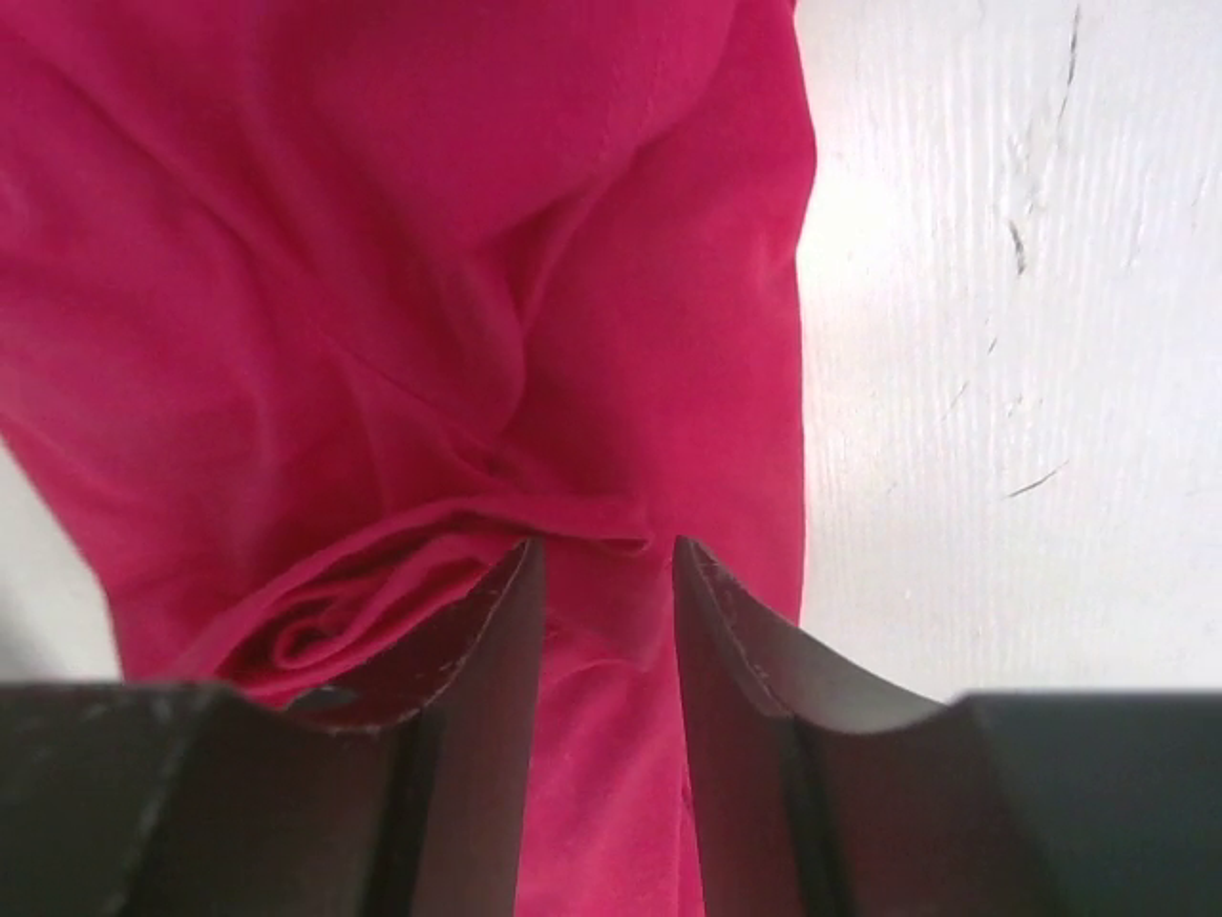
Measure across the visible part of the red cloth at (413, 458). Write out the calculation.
Real size ≈ 18.8 cm
Endpoints: (20, 458), (800, 458)
Apparent size = 800 − 20 = 780 px
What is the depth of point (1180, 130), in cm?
17.2
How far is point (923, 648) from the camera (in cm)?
23.2
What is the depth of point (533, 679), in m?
0.143
